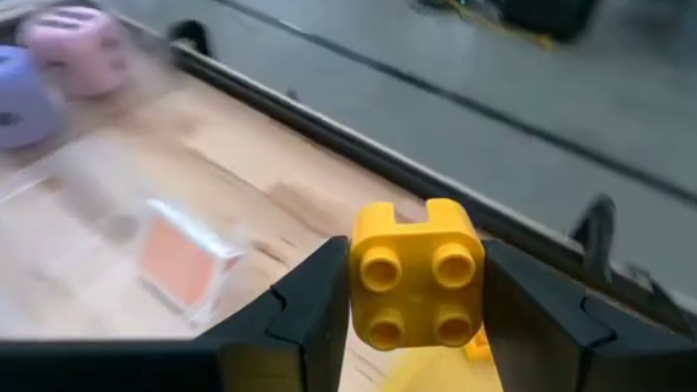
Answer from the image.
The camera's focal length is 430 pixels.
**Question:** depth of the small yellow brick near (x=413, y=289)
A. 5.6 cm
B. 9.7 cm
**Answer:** B

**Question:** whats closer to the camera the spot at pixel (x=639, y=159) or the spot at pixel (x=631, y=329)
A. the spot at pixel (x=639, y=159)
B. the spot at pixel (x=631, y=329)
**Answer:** B

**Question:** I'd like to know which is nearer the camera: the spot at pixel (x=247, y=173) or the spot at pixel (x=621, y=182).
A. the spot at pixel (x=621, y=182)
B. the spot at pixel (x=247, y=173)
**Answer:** B

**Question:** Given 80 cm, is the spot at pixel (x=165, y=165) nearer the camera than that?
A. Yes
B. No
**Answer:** A

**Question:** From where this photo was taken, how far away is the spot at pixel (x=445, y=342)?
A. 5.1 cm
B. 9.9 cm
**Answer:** B

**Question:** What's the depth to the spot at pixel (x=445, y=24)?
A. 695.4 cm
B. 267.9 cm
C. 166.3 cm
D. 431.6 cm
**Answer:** B

